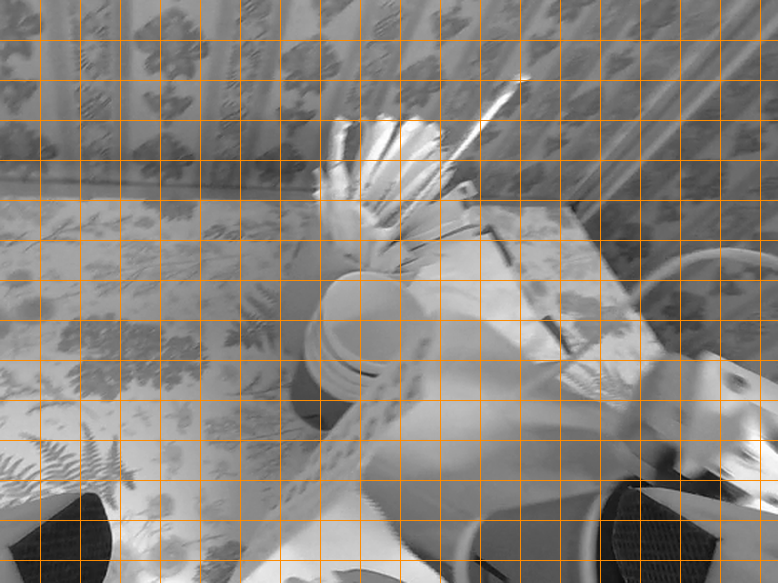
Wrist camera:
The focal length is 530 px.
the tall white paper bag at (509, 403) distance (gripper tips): 9.1 inches
